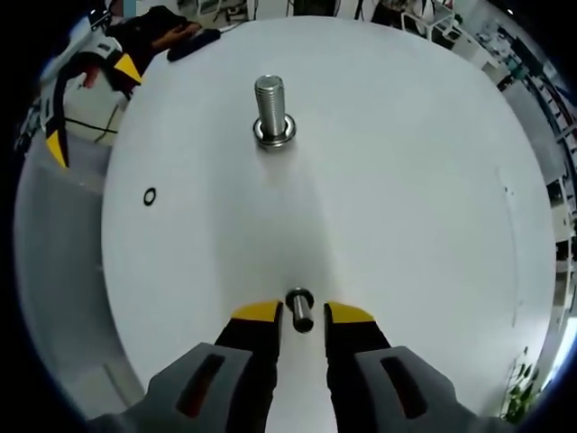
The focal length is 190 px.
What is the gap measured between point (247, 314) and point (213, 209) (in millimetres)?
95

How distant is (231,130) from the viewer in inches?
6.43

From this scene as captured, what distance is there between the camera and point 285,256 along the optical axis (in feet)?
0.47

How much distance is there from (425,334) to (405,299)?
0.05 meters

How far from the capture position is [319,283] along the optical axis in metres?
0.14

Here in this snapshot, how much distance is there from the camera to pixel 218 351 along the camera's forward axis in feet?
0.18

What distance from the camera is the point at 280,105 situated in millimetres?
111

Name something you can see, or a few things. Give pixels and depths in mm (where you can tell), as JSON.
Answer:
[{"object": "small bolt", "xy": [300, 306]}, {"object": "large bolt", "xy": [272, 105], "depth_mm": 109}]

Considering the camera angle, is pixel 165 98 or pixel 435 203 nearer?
pixel 435 203

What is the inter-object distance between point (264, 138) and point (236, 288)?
12.1 cm

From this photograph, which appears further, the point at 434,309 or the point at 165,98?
the point at 165,98

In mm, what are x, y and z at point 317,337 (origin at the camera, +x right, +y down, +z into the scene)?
(18, 92, 129)

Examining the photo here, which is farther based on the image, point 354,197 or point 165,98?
point 165,98

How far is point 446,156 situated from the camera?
0.17 meters

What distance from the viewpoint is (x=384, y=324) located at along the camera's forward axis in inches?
5.17

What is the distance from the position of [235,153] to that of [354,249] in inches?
5.10

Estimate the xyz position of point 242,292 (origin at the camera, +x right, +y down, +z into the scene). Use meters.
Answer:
(-0.040, 0.055, 0.136)

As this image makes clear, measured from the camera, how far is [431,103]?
18.4 cm
